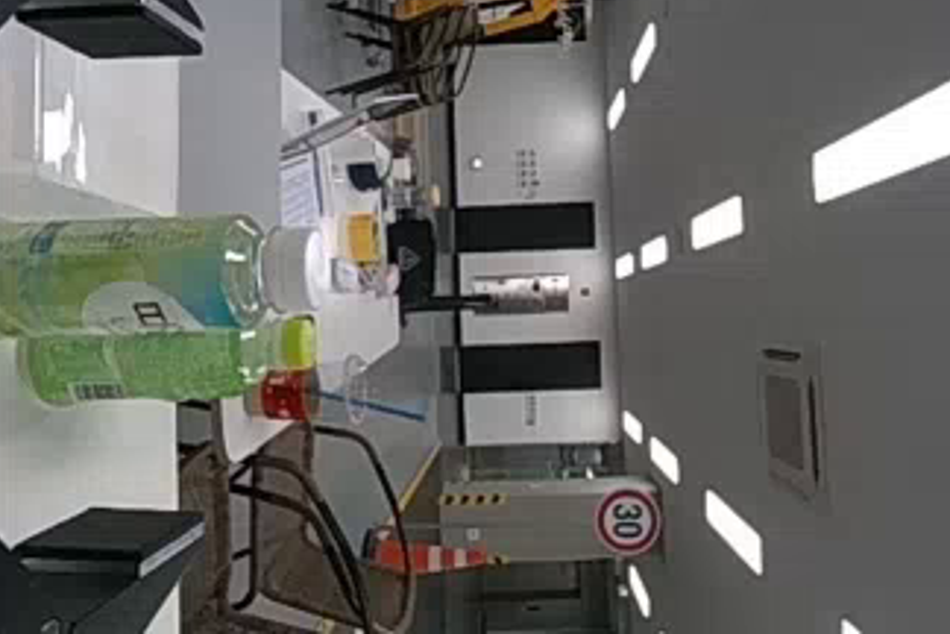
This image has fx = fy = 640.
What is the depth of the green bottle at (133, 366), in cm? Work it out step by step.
Actual span ≈ 15.6 cm
Edge pixels: (22, 374), (315, 354)
Apparent span = sqrt((315 - 22)^2 + (374 - 354)^2) = 294 px
Distance = focal length * actual span / apparent span = 640 * 15.6 / 294 = 34.0 cm
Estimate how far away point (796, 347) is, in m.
3.755
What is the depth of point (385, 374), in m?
5.727
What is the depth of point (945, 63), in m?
2.439
